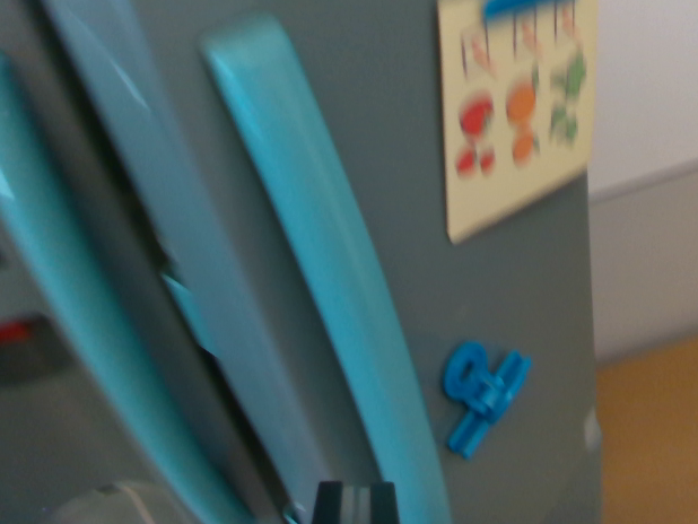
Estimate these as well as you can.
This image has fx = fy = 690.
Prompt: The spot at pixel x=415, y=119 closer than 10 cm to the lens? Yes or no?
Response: no

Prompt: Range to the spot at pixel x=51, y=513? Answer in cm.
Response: 33.4 cm

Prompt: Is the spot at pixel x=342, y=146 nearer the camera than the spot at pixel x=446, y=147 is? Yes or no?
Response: yes

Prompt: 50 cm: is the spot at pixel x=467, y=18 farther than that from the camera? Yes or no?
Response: no

